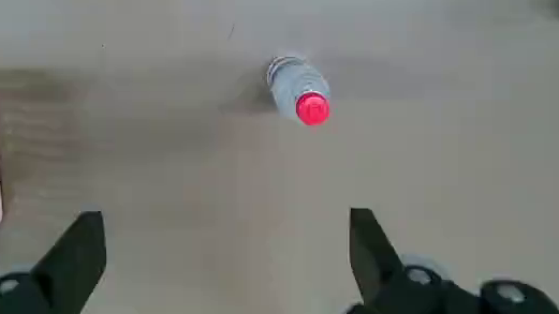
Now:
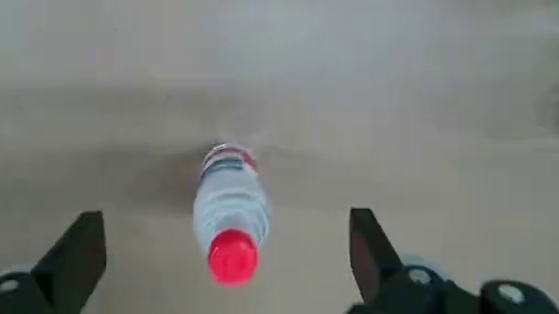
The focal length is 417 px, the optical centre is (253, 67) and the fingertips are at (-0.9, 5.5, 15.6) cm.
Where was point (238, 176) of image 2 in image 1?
[302, 68]
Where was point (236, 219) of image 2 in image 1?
[309, 87]
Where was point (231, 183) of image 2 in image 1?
[298, 71]
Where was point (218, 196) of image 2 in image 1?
[292, 78]
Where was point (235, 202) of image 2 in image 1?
[305, 79]
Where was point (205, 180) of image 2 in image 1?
[277, 76]
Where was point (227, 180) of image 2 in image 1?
[295, 70]
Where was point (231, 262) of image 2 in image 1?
[312, 109]
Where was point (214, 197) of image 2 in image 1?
[288, 79]
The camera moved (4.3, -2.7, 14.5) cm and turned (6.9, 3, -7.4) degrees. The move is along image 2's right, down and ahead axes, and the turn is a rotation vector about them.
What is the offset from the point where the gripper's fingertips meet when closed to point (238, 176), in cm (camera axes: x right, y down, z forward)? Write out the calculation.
Match in image 1: (302, 68)
Lens distortion: small
Without the rotation = (302, 68) rotated by (-6.9, -3, 7.4) degrees = (277, 123)
Parallax in y = 123 − 176 = -53 px
Pixels from centre = 123 − 67 = 56 px
Depth = (focal length × move down − pixels from centre × move ahead) ÷ parallax = (417 × (-2.7) − 56 × 14.5) ÷ (-53) = (-1125.9 − 812) ÷ (-53) = -1937.9 ÷ (-53) = 36.6 cm
Right of the camera = (x − centre x) × depth ÷ focal length = (238 − 253) × 36.6 ÷ 417 = -1.3 cm
Down from the camera = (y − centre y) × depth ÷ focal length = (176 − 67) × 36.6 ÷ 417 = 9.6 cm
From the fingertips = (right, down, depth) − fingertips = (-1.3, 9.6, 36.6) − (-0.9, 5.5, 15.6) = (-0.4, 4.1, 21.0) cm
Is that point where the fingertips would close? no
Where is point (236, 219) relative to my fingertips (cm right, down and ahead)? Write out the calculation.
Match in image 1: (309, 87)
Lens distortion: small
Without the rotation = (309, 87) rotated by (-6.9, -3, 7.4) degrees = (281, 143)
Parallax in y = 143 − 219 = -76 px
Pixels from centre = 143 − 67 = 76 px
Depth = (focal length × move down − pixels from centre × move ahead) ÷ parallax = (417 × (-2.7) − 76 × 14.5) ÷ (-76) = (-1125.9 − 1102) ÷ (-76) = -2227.9 ÷ (-76) = 29.3 cm
Right of the camera = (x − centre x) × depth ÷ focal length = (236 − 253) × 29.3 ÷ 417 = -1.2 cm
Down from the camera = (y − centre y) × depth ÷ focal length = (219 − 67) × 29.3 ÷ 417 = 10.7 cm
From the fingertips = (right, down, depth) − fingertips = (-1.2, 10.7, 29.3) − (-0.9, 5.5, 15.6) = (-0.3, 5.2, 13.7) cm
Is that point where the fingertips would close? no
